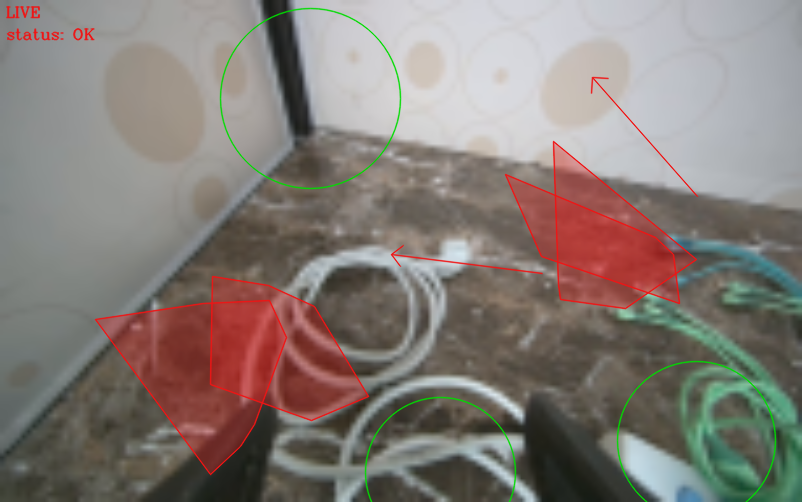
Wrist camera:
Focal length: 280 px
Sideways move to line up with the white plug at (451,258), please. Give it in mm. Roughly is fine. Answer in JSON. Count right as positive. {"right_mm": 56}
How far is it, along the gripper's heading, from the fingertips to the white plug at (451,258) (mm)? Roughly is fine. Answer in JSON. {"result_mm": 181}
